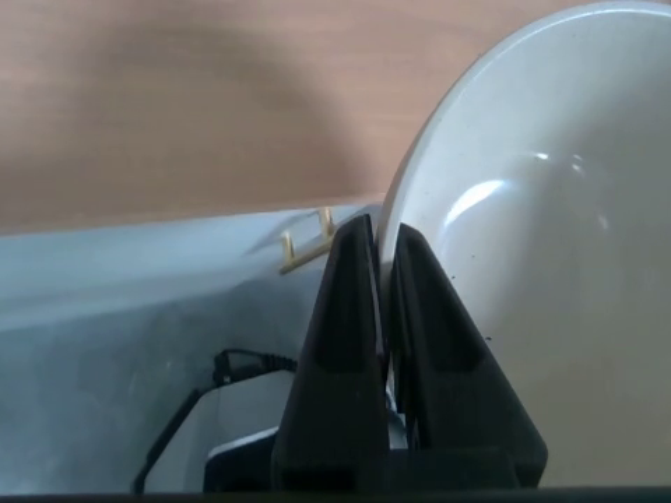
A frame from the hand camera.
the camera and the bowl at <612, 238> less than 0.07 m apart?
Nope
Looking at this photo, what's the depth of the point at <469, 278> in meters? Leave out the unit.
0.156
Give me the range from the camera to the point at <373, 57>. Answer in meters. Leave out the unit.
0.263
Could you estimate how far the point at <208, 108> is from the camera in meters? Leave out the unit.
0.211
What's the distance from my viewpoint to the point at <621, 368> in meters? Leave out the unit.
0.154
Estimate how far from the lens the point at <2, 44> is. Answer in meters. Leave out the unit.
0.178
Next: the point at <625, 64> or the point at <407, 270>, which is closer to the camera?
point at <407, 270>
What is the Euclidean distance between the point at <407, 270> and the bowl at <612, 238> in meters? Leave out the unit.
0.105
